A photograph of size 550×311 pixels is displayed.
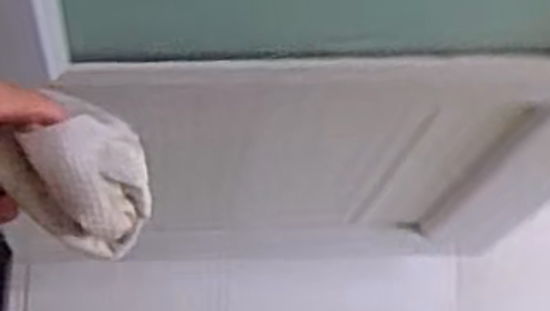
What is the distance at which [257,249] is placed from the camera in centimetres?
144.0

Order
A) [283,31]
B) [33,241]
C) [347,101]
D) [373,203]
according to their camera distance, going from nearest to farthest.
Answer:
[283,31] → [347,101] → [373,203] → [33,241]

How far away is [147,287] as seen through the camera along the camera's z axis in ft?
4.72

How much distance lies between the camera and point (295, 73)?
2.718 feet

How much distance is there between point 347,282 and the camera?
4.776 ft

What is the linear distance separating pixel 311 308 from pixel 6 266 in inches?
16.15

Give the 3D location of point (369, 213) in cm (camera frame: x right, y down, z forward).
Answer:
(11.2, 6.9, 131.0)

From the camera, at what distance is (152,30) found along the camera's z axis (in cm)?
77.8

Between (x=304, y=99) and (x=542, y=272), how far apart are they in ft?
2.30

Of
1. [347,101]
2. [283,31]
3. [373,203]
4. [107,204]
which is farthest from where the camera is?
[373,203]

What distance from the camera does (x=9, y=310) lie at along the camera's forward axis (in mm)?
1409

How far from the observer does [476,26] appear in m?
0.80

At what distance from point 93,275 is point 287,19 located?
740mm

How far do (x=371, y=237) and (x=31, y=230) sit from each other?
44.3 centimetres

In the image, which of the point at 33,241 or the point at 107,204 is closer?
the point at 107,204

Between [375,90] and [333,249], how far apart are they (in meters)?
0.61

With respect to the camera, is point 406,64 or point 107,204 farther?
point 406,64

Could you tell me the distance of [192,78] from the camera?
32.54 inches

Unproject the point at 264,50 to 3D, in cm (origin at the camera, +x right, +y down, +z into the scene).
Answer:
(-0.8, -7.7, 81.3)

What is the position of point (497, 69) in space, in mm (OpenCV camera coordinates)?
(165, -63, 840)

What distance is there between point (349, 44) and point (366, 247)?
661 millimetres

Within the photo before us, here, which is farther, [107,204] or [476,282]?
[476,282]

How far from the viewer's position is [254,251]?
4.733 ft
